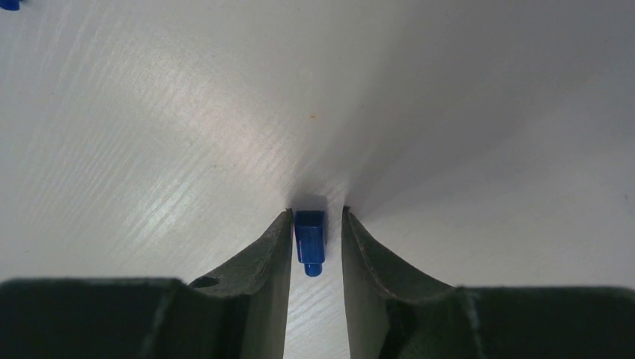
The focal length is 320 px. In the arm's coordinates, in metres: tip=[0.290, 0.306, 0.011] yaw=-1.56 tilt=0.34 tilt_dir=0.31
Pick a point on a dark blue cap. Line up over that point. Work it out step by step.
Dark blue cap: pixel (309, 218)
Spot straight below the gripper: (316, 216)
Gap right in the picture ≈ -0.003 m
Gap up in the picture ≈ 0.000 m
Picture right, in the arm's axes = (cos(yaw), sin(yaw)) = (cos(-1.56), sin(-1.56)) = (0.011, -1.000)
Picture up, in the arm's axes = (-sin(yaw), cos(yaw)) = (1.000, 0.011)
Move = gap right * picture right + gap up * picture up = -0.003 * (0.011, -1.000) + 0.000 * (1.000, 0.011) = (0.000, 0.003) m
Goal = tip + move = (0.290, 0.306) + (0.000, 0.003) = (0.290, 0.309) m
Distance to move = sqrt(0.000^2 + 0.003^2) = 0.003 m
Lined up already (within 0.02 m)? 0.003 < 0.02, so yes
